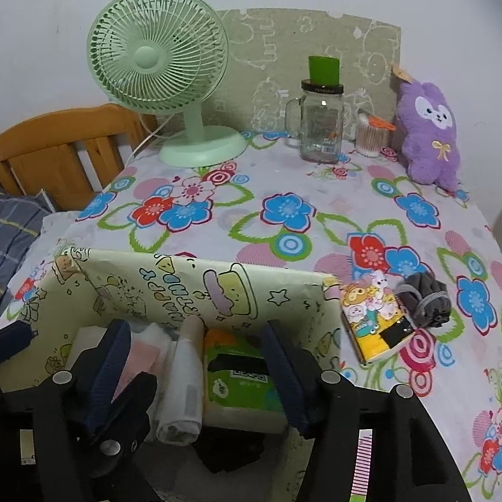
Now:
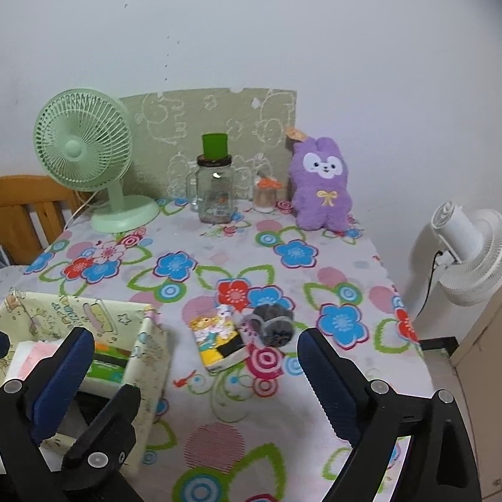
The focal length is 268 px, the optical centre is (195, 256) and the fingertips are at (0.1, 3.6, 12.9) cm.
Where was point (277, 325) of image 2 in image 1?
[440, 303]
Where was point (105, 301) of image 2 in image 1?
[247, 268]
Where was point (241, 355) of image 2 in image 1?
[404, 342]
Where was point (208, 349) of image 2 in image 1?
[369, 334]
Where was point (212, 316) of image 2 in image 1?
[366, 285]
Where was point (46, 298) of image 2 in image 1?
[127, 260]
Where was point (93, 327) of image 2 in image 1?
[214, 307]
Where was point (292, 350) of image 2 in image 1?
[442, 333]
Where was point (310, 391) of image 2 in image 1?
[462, 387]
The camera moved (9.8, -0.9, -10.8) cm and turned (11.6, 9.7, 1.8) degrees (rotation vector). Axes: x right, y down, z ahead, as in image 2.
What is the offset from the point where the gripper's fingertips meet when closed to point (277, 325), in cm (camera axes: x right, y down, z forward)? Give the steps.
Match in image 1: (440, 303)
Lens distortion: too large to triangulate
Estimated depth ≈ 29.4 cm
Right of the camera ≈ 9.6 cm
Down from the camera ≈ 8.0 cm
Offset = (right, down, depth) - fingertips = (9.6, 8.0, 29.4) - (0.1, 3.6, 12.9) = (9.5, 4.4, 16.5) cm
Between the fingers? no
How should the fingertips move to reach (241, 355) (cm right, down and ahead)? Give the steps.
Match in image 1: (404, 342)
Lens distortion: too large to triangulate
Estimated depth ≈ 28.1 cm
Right of the camera ≈ 5.2 cm
Down from the camera ≈ 11.0 cm
Offset = (right, down, depth) - fingertips = (5.2, 11.0, 28.1) - (0.1, 3.6, 12.9) = (5.1, 7.4, 15.2) cm
Between the fingers? no
